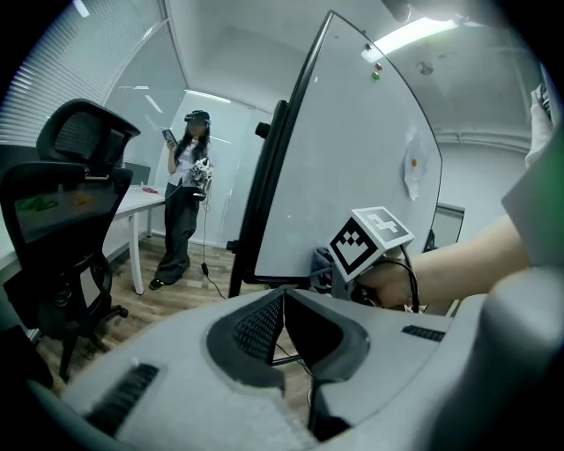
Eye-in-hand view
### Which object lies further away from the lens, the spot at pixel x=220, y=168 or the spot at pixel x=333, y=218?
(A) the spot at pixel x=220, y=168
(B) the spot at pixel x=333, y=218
A

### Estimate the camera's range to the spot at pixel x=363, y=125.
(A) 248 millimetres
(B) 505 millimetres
A

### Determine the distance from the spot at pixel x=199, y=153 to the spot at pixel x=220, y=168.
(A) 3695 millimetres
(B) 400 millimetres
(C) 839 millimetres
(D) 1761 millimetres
C

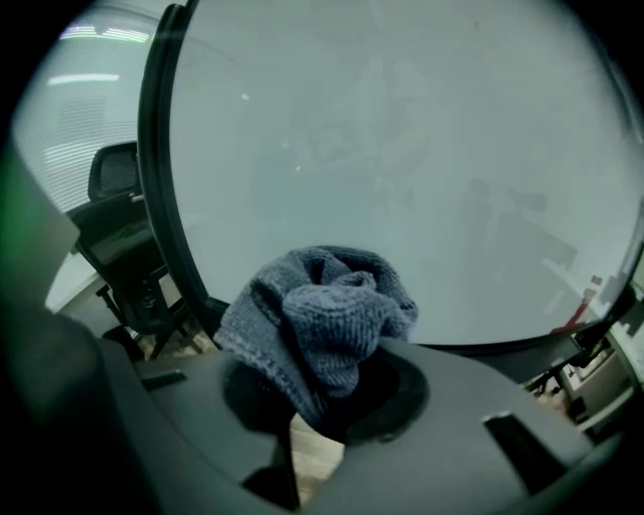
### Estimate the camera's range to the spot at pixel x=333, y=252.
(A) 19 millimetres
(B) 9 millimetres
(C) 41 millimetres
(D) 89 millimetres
D

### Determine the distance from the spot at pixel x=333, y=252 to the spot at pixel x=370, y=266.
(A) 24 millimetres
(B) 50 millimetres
A

